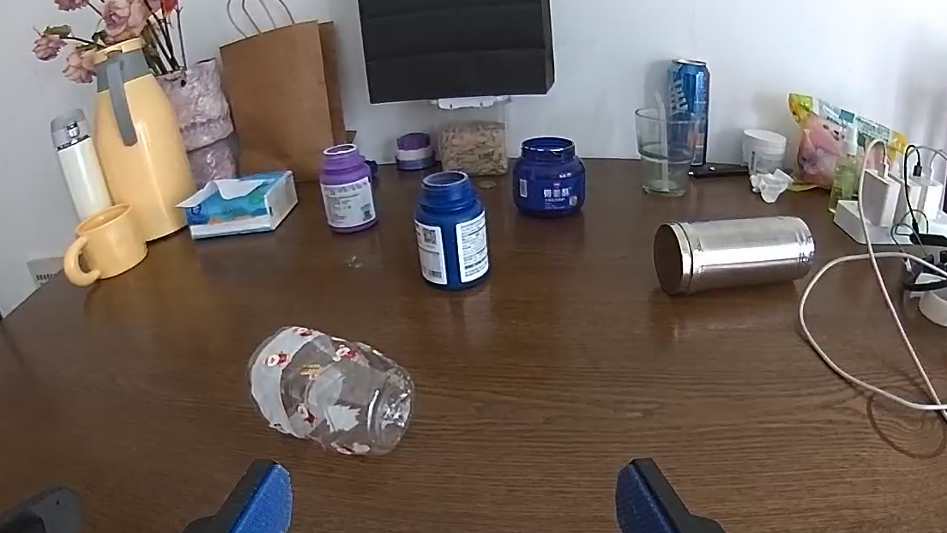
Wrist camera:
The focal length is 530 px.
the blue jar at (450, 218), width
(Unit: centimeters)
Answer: I'd put it at 6.1 cm.
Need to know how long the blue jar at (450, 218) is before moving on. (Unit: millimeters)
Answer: About 108 mm.
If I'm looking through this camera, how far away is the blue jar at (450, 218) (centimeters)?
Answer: The camera is 44.8 cm from the blue jar at (450, 218).
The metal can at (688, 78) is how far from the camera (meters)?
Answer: I'd say 0.647 m.
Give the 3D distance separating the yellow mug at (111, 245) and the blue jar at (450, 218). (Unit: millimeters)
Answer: Straight line: 486 mm.
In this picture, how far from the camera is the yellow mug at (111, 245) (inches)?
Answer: Roughly 23.6 in from the viewpoint.
